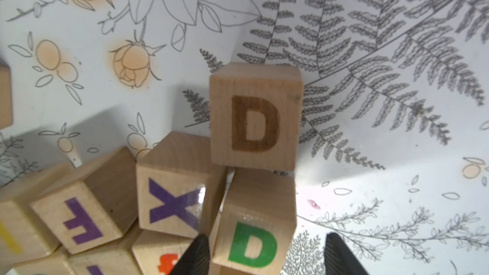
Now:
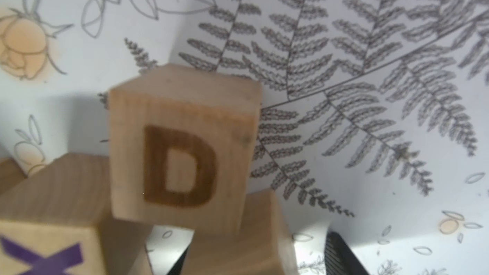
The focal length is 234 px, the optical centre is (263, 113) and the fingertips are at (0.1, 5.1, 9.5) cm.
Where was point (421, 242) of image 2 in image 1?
[448, 187]
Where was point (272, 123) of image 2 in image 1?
[309, 97]
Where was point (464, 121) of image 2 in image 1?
[469, 76]
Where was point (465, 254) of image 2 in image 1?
out of view
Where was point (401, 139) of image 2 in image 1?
[416, 98]
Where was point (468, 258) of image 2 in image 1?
out of view
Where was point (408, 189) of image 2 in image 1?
[428, 141]
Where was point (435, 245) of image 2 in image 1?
[462, 189]
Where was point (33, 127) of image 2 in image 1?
[139, 121]
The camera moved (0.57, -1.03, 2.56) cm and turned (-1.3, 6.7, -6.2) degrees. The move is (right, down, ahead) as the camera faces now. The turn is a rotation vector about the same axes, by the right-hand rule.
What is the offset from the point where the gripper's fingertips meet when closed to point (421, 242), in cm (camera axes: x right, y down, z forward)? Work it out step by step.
Match in image 1: (448, 187)
Lens distortion: small
With the camera's turn undone = (448, 187) rotated by (1.3, -6.7, 6.2) degrees = (398, 192)
Parallax in y = 192 − 242 = -50 px
Pixels from centre = 192 − 113 = 79 px
Depth = (focal length × move down − pixels from centre × move ahead) / parallax = (234 × (-1.03) − 79 × 2.56) / (-50) = (-241.02 − 202.24) / (-50) = -443.26 / (-50) = 8.9 cm
Right of the camera ≈ 6.0 cm
Down from the camera ≈ 4.6 cm
Offset = (right, down, depth) − fingertips = (6.0, 4.6, 8.9) − (0.1, 5.1, 9.5) = (5.9, -0.5, -0.6) cm
Between the fingers? no
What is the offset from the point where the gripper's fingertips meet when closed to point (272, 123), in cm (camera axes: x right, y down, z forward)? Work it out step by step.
Match in image 1: (309, 97)
Lens distortion: small, but non-square pixels can throw off triangulation
Depth by eye ≈ 7.9 cm
Right of the camera = (x − centre x) × depth / focal length = (272 − 263) × 7.9 / 234 = 0.3 cm
Down from the camera = (y − centre y) × depth / focal length = (123 − 113) × 7.9 / 234 = 0.3 cm
Offset = (right, down, depth) − fingertips = (0.3, 0.3, 7.9) − (0.1, 5.1, 9.5) = (0.2, -4.8, -1.6) cm
Between the fingers? no
